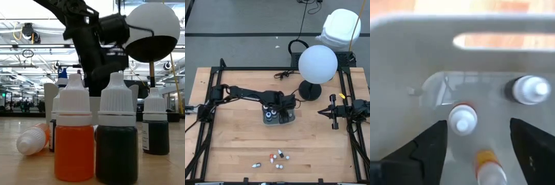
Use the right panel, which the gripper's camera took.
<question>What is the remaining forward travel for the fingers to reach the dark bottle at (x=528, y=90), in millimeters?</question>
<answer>13mm</answer>
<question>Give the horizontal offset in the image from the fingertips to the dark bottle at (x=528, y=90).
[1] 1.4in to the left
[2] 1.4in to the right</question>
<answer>2</answer>
